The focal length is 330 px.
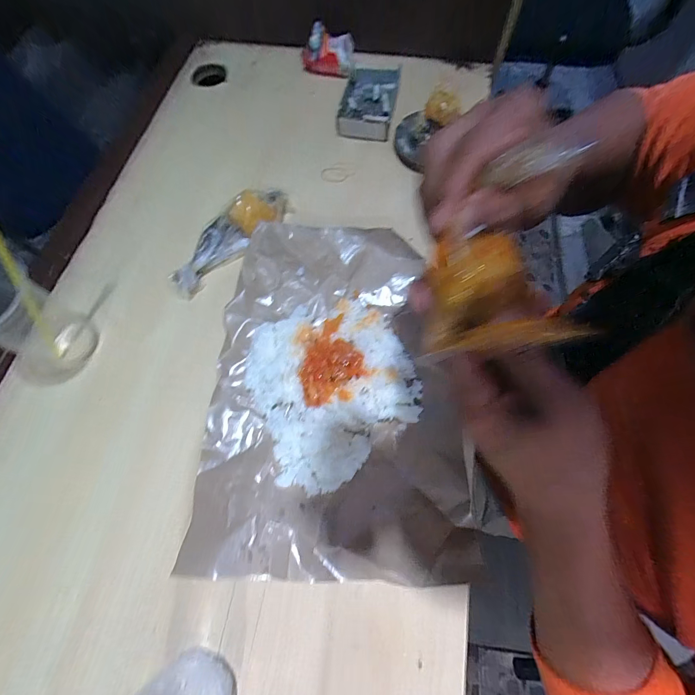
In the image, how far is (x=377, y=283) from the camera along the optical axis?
399 mm

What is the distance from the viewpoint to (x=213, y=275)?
1.392 ft

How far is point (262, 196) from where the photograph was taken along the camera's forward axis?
16.66 inches

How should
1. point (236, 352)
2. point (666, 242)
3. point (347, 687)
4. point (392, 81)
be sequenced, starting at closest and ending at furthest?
point (666, 242)
point (347, 687)
point (236, 352)
point (392, 81)

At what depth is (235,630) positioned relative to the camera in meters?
0.29

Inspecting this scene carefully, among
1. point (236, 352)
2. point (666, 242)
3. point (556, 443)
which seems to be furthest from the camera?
point (236, 352)

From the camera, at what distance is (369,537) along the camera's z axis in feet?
0.96

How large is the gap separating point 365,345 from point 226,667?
31.4 cm

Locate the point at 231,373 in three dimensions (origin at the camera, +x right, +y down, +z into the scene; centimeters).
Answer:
(-13.3, 3.0, 37.1)

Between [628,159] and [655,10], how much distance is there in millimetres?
1362

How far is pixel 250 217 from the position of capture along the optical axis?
41.0cm

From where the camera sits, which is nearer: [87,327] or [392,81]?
[87,327]

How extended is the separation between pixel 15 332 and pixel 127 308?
10.7 cm

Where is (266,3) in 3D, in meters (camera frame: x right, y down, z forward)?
(-0.117, -0.499, 0.473)

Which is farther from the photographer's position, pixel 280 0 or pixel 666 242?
pixel 280 0

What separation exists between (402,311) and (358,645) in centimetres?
32.9

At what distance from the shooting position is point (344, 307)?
0.38 meters

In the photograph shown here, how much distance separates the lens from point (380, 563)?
0.28 meters

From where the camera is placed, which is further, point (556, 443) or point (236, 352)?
point (236, 352)

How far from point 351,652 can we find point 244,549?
12.9 cm

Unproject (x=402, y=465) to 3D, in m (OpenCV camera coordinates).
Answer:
(0.056, 0.121, 0.332)

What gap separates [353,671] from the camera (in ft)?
0.92

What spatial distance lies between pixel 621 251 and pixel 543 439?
0.20 metres
